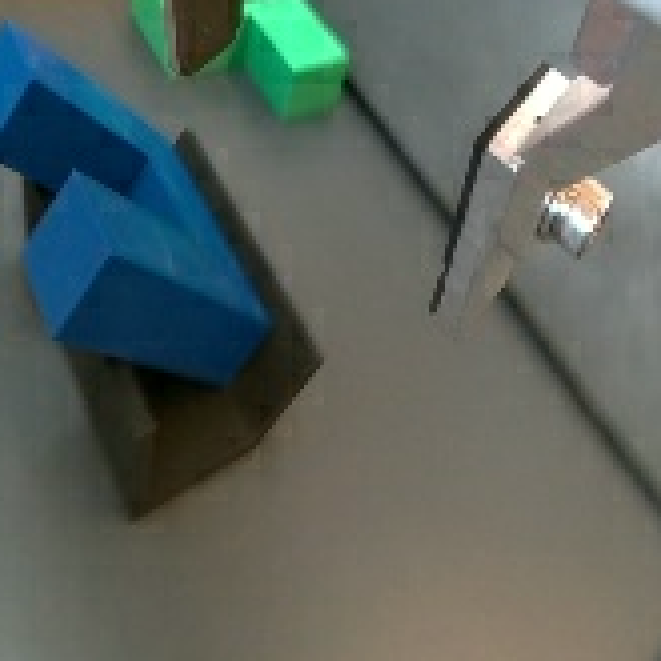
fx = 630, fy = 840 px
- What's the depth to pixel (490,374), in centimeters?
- About 34.2 cm from the camera.
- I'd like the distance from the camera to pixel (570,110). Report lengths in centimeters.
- 10.1 cm from the camera.
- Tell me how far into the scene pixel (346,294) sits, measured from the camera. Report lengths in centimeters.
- Its depth is about 33.9 cm.
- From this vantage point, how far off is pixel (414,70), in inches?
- About 16.2 in.
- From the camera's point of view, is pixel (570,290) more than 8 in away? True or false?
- true
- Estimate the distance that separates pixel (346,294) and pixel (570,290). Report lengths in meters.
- Straight line: 0.126 m.
